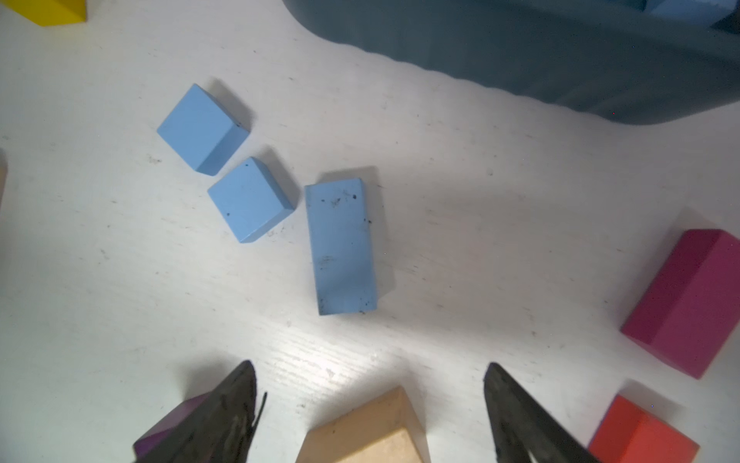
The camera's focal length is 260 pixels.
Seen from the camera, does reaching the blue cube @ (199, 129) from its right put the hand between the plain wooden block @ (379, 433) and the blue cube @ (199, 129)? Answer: yes
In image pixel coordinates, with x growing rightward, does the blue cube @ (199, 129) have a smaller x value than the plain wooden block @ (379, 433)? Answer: yes
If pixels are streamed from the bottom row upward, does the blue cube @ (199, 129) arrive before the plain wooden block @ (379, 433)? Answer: no
